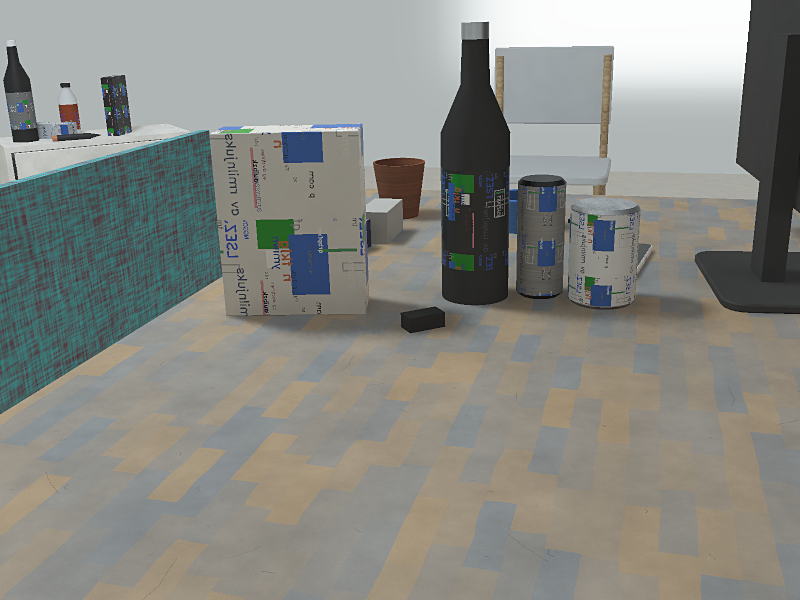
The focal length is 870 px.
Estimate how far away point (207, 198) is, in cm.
171.5
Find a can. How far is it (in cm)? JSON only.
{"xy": [540, 236], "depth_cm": 96.2}
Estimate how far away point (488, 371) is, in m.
0.795
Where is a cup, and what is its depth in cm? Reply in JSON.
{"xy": [401, 182], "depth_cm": 136.0}
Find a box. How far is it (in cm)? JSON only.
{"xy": [291, 219], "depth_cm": 92.4}
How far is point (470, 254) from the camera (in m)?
0.957
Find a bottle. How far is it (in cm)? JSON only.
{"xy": [475, 182], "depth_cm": 93.1}
